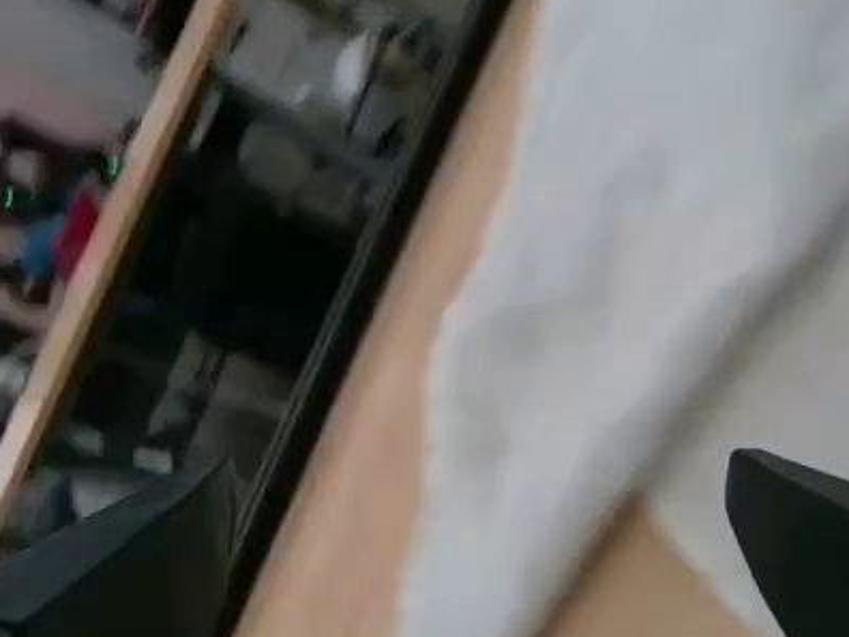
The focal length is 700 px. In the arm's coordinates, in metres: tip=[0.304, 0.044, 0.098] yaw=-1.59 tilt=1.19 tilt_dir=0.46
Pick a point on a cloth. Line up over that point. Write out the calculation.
Cloth: pixel (734, 97)
Where the gripper would land: (799, 621)
Error right in the picture ≈ 0.035 m (measured in the arm's xy plane; from this camera angle, the point appears left of the landing spot)
Error up in the picture ≈ 0.176 m
Picture right, in the arm's axes = (cos(yaw), sin(yaw)) = (cos(-1.59), sin(-1.59)) = (-0.019, -1.000)
Picture up, in the arm's axes = (-sin(yaw), cos(yaw)) = (1.000, -0.019)
Move = error right × picture right + error up × picture up = 0.035 × (-0.019, -1.000) + 0.176 × (1.000, -0.019) = (0.175, -0.038) m
Target = tip + move = (0.304, 0.044) + (0.175, -0.038) = (0.479, 0.006) m
Length of the move = √(0.175² + (-0.038)²) = 0.179 m
Lined up before the move (within 0.02 m)? 0.179 ≥ 0.02, so no
